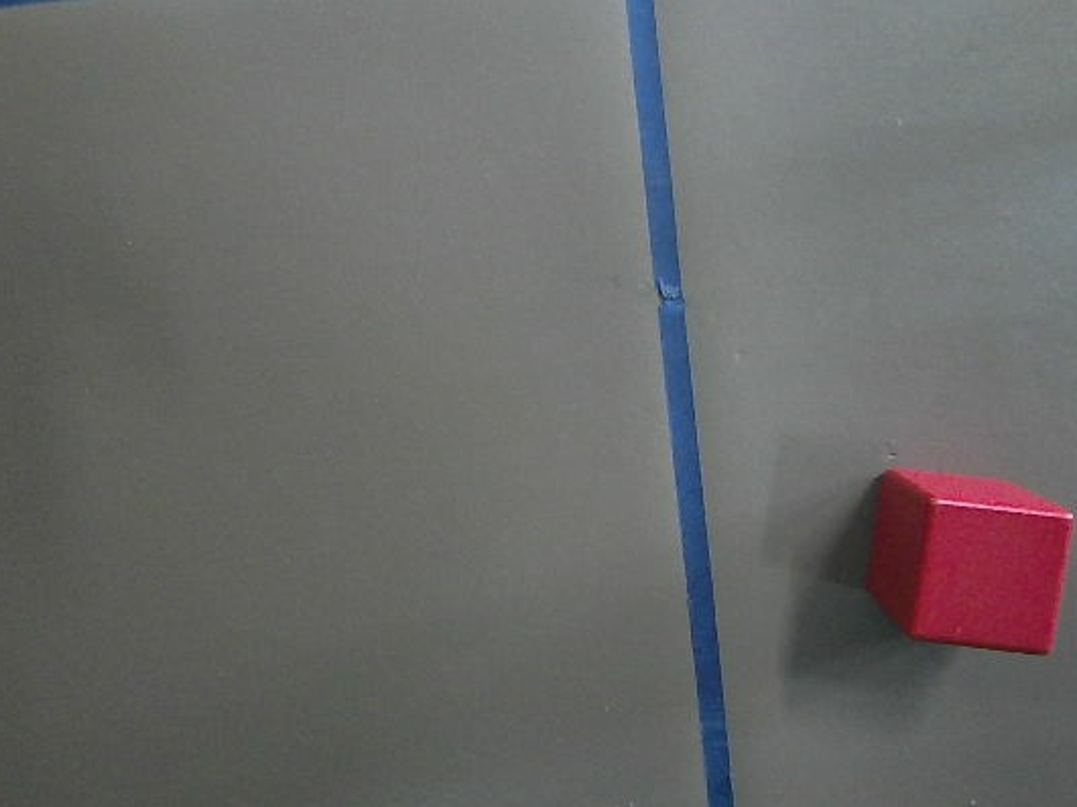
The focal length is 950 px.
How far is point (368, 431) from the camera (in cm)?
35.1
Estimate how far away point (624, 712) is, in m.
0.361
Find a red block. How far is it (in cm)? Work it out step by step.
Location: (970, 549)
Edges: (872, 548), (1065, 574)
Size in the image = sqrt((1065 - 872)^2 + (574 - 548)^2) = 195 px
Real size ≈ 6.5 cm
Distance = focal length * real size / size in the image = 950 * 6.5 / 195 = 31.7 cm
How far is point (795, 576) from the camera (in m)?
0.358
